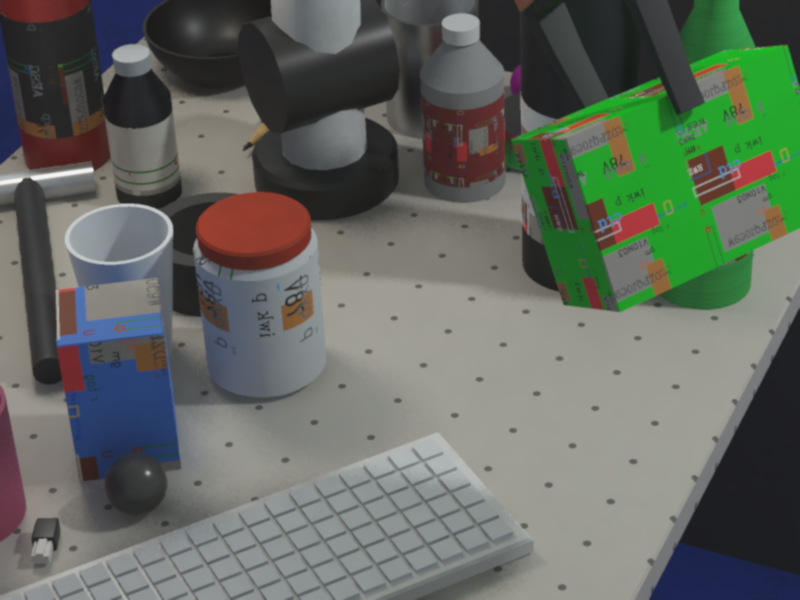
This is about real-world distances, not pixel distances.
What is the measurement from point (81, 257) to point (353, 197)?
11.36 inches

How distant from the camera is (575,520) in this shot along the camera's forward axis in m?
1.410

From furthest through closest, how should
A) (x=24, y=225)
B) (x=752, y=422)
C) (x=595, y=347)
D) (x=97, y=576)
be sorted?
(x=752, y=422), (x=24, y=225), (x=595, y=347), (x=97, y=576)

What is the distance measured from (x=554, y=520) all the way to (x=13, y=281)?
20.12 inches

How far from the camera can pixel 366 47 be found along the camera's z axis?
1663mm

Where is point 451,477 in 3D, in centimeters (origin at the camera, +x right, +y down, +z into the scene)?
(3.5, 12.1, 142.5)

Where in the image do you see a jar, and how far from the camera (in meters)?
[260, 294], 1.469 meters

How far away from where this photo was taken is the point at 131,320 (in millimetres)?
1413

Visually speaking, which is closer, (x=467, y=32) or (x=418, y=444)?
(x=418, y=444)

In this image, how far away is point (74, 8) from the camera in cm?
170.7

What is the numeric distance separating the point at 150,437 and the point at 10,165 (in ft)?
1.468

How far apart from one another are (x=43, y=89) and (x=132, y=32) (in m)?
1.687

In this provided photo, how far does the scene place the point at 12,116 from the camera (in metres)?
3.195

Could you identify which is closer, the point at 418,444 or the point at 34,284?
the point at 418,444

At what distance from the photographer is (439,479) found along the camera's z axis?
1426mm

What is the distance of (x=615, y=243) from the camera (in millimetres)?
1186

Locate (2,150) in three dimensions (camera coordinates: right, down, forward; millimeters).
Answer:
(-592, -223, 3116)

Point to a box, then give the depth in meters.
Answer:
(116, 374), 1.414 meters

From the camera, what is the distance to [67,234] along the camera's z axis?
4.991 ft
